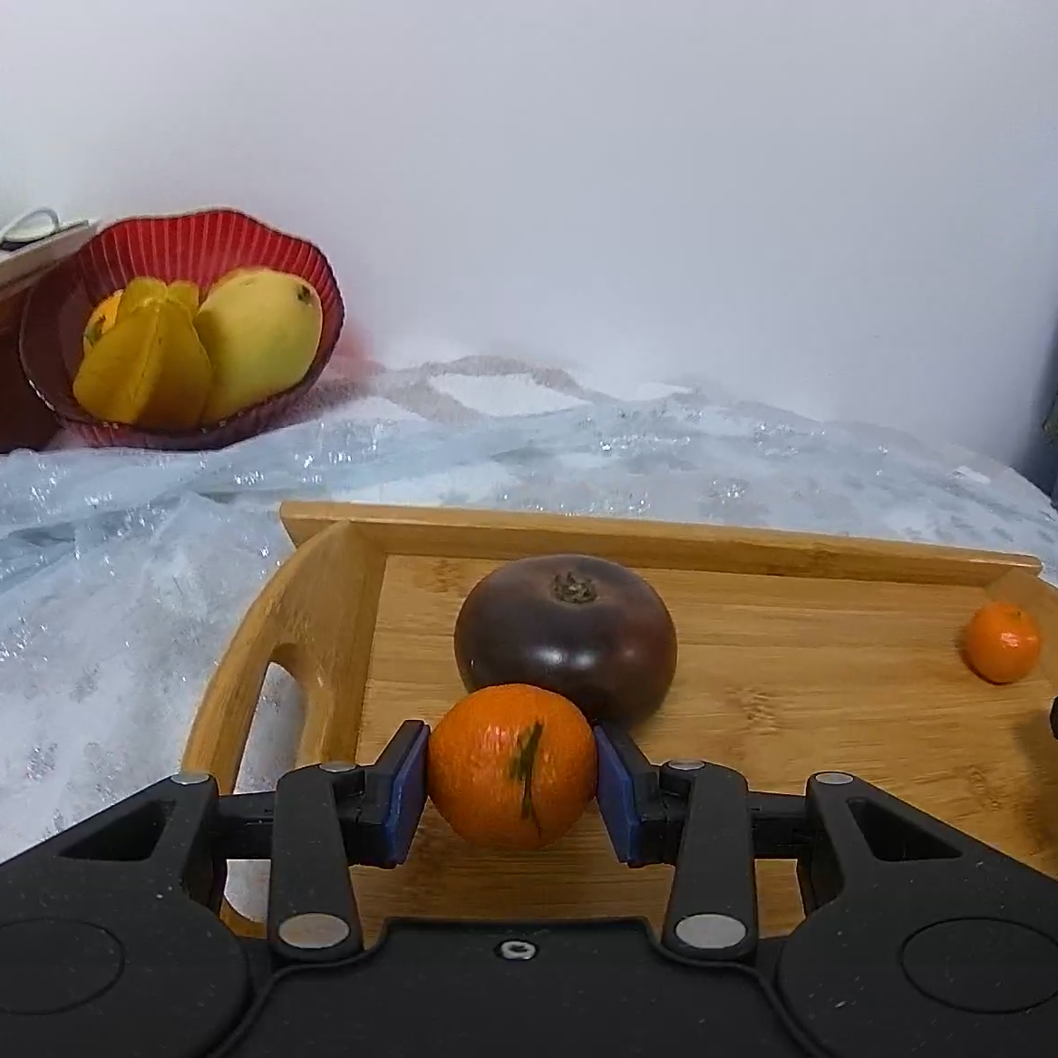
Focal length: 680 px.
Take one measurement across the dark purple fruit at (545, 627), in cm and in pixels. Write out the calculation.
Physical size ~ 6.4 cm
Edge pixels: (461, 605), (676, 661)
Size in the image = sqrt((676 - 461)**2 + (661 - 605)**2) = 222 px
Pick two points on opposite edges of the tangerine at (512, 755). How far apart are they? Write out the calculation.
Physical size ~ 3.4 cm
Edge pixels: (512, 684), (512, 849)
Size in the image = 849 - 684 = 165 px
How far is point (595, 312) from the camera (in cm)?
53.2
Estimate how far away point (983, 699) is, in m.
0.228
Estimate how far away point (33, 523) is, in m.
0.257
